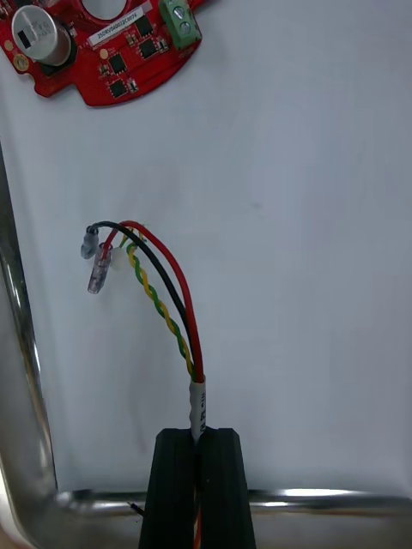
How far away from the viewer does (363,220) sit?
0.15 m

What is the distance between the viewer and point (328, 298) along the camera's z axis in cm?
16.0

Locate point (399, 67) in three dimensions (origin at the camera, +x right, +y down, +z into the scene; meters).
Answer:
(0.079, -0.082, 0.132)

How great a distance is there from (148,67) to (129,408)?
164mm

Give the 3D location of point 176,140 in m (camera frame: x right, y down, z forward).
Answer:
(-0.010, -0.057, 0.144)

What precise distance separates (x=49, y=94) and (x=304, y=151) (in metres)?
0.11

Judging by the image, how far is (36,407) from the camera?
182 mm

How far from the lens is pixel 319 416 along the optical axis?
6.97 inches

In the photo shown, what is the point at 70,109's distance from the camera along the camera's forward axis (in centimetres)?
14.3

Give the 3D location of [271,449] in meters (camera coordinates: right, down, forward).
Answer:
(0.040, 0.096, 0.184)

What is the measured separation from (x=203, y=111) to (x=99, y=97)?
0.143 ft

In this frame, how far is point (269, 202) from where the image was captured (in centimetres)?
14.9

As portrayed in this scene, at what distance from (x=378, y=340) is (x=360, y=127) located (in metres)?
0.10

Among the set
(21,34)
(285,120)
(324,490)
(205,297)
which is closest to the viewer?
(21,34)

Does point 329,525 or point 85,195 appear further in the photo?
point 329,525

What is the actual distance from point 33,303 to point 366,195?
0.16m

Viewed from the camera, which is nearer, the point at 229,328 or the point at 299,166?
the point at 299,166

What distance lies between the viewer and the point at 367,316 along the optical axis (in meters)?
0.16

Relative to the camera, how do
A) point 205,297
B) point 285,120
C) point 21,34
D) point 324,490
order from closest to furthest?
point 21,34
point 285,120
point 205,297
point 324,490

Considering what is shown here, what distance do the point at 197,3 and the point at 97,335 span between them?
5.94 inches

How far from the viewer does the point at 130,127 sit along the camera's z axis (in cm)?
14.4

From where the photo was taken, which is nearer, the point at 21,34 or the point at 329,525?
the point at 21,34

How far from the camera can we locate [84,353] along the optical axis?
0.17 meters
